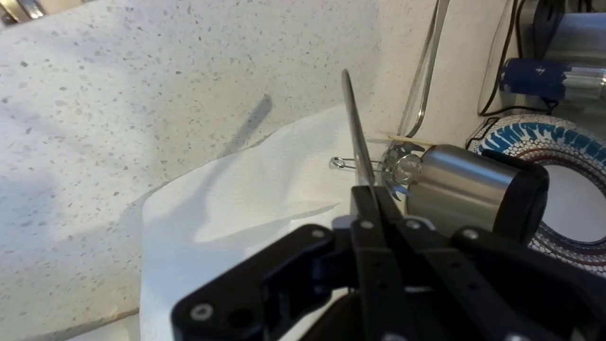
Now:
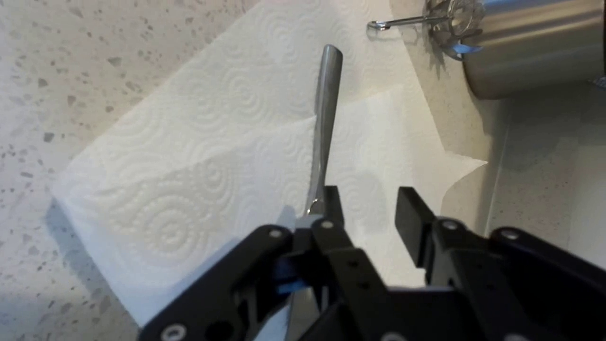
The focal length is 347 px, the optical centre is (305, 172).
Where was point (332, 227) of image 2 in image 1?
on the gripper
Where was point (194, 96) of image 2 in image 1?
[199, 184]
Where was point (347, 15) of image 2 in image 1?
[319, 151]
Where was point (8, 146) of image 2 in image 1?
[101, 191]
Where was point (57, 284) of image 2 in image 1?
[89, 261]
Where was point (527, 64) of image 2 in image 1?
[447, 214]
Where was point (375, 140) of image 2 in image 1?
hidden
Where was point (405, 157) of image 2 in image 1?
hidden
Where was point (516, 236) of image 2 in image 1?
on the gripper
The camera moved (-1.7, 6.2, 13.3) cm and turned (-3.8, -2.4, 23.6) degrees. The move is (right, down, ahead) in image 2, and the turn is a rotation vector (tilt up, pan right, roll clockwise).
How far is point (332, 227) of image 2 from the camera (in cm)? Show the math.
In image 1: it moves with the camera, so can't triangulate
Estimated depth: about 12.5 cm
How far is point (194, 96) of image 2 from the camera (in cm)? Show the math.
In image 1: (199, 184)
Lens distortion: small
Without the rotation = (199, 184) rotated by (3.8, 2.4, -23.6) degrees = (223, 199)
Disparity in y = 199 - 96 = 103 px
Pixels from centre = 199 - 172 = 27 px
Depth = (focal length * move down - pixels from centre * move ahead) / disparity = (347 * 6.2 - 27 * 13.3) / 103 = (2151.4 - 359.1) / 103 = 1792.3 / 103 = 17.4 cm
